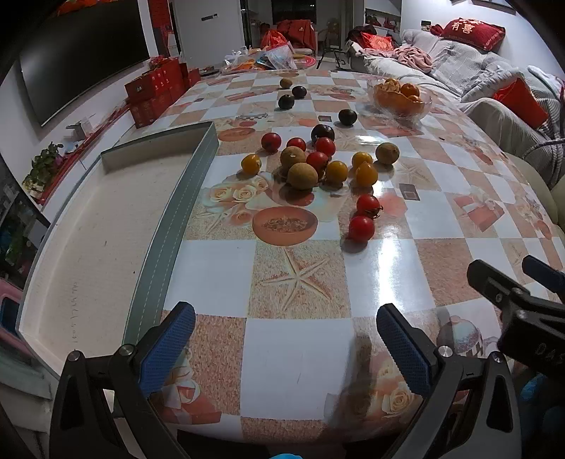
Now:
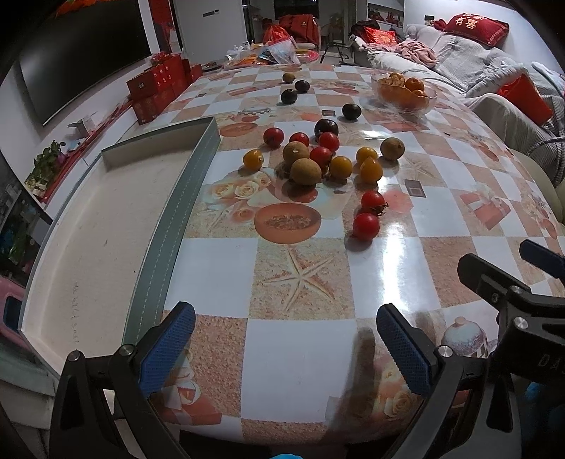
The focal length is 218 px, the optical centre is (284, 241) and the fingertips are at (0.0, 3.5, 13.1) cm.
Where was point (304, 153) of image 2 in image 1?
[301, 157]
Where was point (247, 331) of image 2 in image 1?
[245, 329]
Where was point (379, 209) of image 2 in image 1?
[374, 212]
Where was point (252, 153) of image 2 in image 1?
[250, 157]
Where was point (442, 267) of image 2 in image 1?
[436, 268]
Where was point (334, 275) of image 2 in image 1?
[331, 275]
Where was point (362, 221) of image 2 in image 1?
[357, 223]
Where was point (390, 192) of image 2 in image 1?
[384, 196]
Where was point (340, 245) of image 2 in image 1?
[336, 247]
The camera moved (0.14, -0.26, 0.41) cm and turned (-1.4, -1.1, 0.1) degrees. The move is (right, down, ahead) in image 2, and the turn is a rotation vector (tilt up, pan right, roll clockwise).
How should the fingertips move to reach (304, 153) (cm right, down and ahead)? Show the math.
Match in image 1: (301, 157)
Lens distortion: small
Corrected for the turn = (301, 157) rotated by (1.4, 1.1, -0.1) degrees = (305, 151)
Shift in y = 151 − 153 = -2 px, too small to triangulate
Estimated depth ≈ 18.8 cm
Right of the camera ≈ 1.8 cm
Down from the camera ≈ -8.1 cm
Offset = (right, down, depth) − fingertips = (1.8, -8.1, 18.8) − (0.0, 3.5, 13.1) = (1.8, -11.6, 5.7) cm
Is that point where the fingertips would close? no
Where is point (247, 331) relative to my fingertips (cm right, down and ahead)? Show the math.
Match in image 1: (245, 329)
Lens distortion: small
Corrected for the turn = (245, 329) rotated by (1.4, 1.1, -0.1) degrees = (250, 323)
Shift in y = 323 − 331 = -8 px, too small to triangulate
Estimated depth ≈ 12.3 cm
Right of the camera ≈ -2.3 cm
Down from the camera ≈ 5.4 cm
Offset = (right, down, depth) − fingertips = (-2.3, 5.4, 12.3) − (0.0, 3.5, 13.1) = (-2.3, 1.9, -0.8) cm
Is that point where the fingertips would close? maybe
